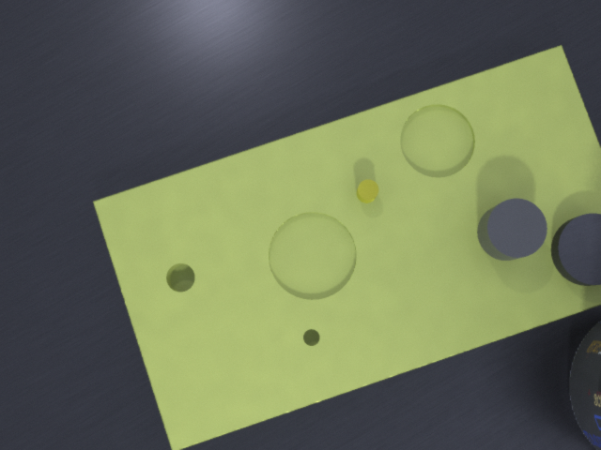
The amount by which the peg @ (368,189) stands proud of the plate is 1.1 cm.
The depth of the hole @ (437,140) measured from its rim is 0.4 cm.
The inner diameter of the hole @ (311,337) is 0.7 cm.
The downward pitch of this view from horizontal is 84 degrees.
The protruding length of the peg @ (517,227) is 2.1 cm.
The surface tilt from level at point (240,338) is 0 degrees.
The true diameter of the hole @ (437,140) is 3.3 cm.
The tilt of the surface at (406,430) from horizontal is 0 degrees.
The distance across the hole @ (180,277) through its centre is 1.2 cm.
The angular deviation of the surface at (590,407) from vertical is 0 degrees.
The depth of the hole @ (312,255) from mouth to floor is 0.3 cm.
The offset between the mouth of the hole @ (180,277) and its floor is 1.1 cm.
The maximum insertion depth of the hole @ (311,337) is 0.8 cm.
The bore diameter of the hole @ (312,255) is 3.8 cm.
